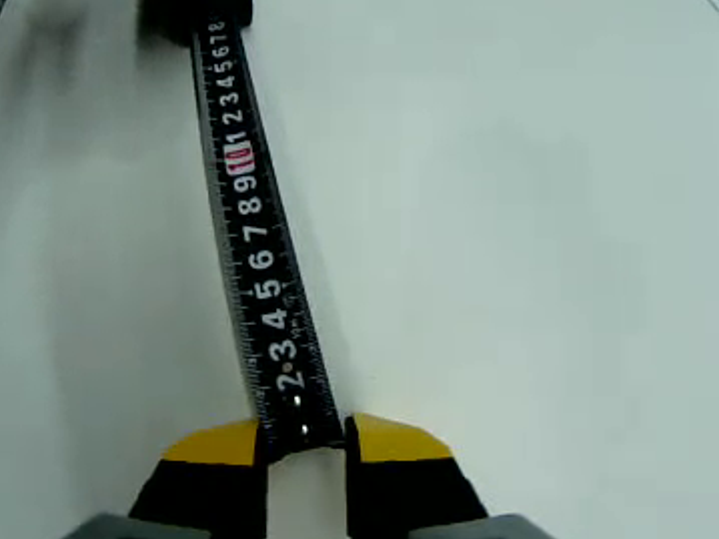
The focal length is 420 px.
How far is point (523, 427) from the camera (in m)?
0.122
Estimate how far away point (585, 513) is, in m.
0.105
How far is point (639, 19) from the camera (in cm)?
18.8
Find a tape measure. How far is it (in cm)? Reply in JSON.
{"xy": [279, 349], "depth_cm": 12.5}
